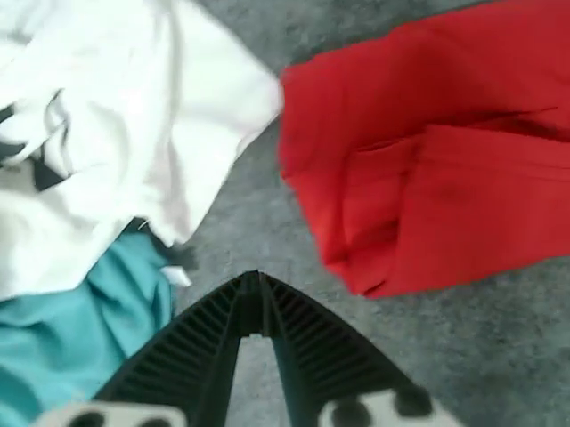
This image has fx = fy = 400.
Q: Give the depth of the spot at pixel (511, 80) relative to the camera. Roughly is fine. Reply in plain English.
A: From where the picture was taken, the spot at pixel (511, 80) is about 180 millimeters away.
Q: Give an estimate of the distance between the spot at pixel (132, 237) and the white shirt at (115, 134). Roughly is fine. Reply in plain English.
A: Going straight from the spot at pixel (132, 237) to the white shirt at (115, 134) covers 51 millimeters.
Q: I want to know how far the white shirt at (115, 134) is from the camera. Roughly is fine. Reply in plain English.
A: The depth of the white shirt at (115, 134) is 179 millimeters.
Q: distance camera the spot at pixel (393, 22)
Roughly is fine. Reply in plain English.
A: The estimated depth of the spot at pixel (393, 22) from the camera is 181 millimeters.
